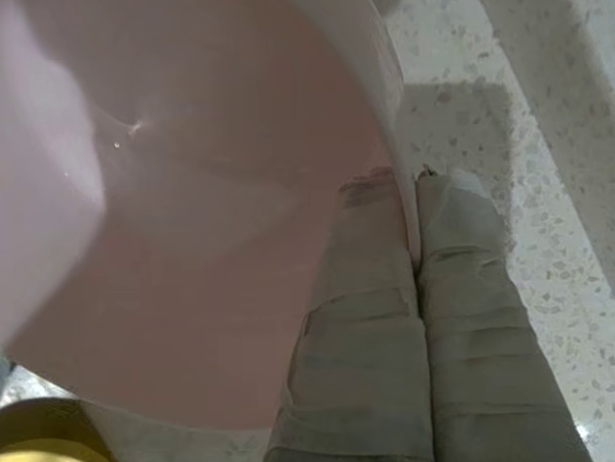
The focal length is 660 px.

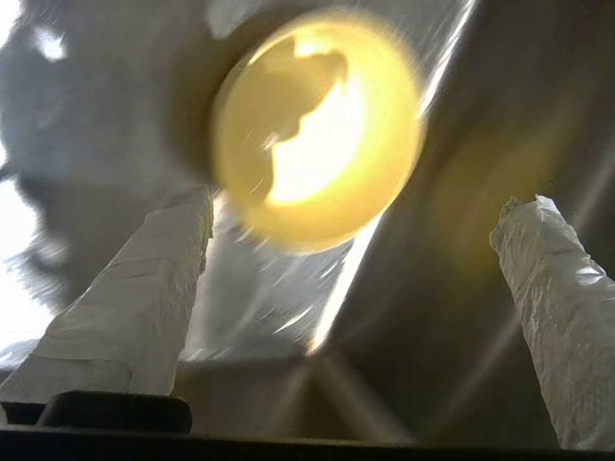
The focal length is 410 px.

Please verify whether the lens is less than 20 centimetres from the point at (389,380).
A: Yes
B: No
B
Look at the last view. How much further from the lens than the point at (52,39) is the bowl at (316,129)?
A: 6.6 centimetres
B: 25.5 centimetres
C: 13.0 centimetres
A
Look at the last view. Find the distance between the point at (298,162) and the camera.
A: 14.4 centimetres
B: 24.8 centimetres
B
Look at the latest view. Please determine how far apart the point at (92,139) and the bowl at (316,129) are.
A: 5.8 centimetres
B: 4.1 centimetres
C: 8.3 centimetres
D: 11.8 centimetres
D
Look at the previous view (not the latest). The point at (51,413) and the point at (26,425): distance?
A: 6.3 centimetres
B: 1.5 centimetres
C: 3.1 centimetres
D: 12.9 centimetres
B
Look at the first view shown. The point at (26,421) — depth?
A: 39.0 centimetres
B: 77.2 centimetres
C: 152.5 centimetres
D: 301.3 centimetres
A
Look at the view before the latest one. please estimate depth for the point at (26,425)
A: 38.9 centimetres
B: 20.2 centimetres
A
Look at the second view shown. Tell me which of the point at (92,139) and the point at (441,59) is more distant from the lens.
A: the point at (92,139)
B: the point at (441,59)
B
